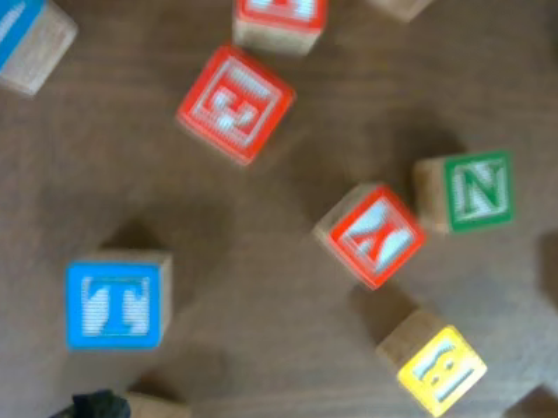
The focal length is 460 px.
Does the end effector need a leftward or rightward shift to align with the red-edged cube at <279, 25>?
left
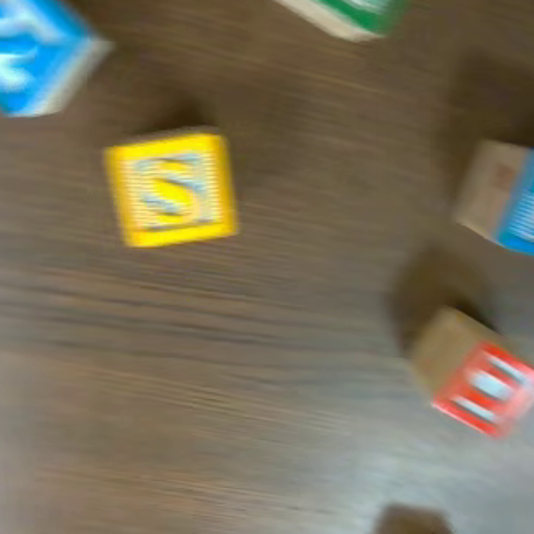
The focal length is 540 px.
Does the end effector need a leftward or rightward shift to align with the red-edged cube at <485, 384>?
right
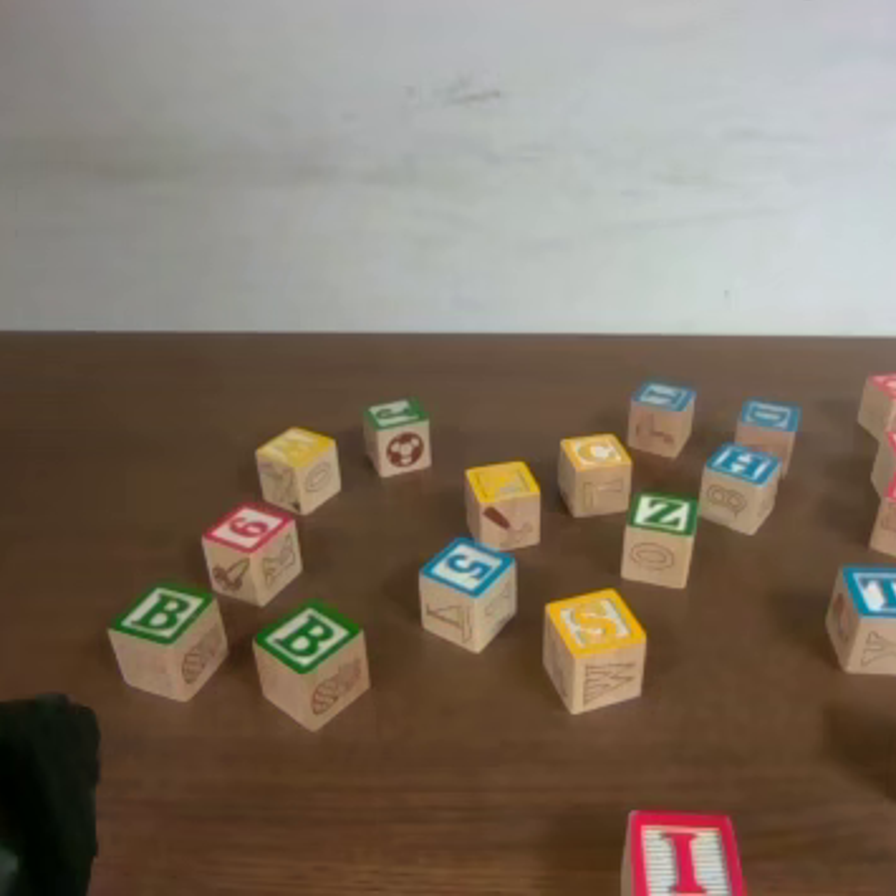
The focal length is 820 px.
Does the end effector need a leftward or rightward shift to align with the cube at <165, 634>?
left
